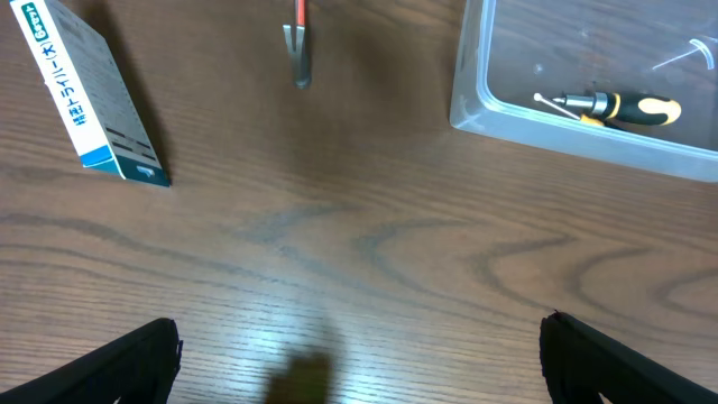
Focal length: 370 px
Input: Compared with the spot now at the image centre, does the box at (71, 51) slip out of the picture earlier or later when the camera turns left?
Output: later
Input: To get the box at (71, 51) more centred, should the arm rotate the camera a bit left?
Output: yes
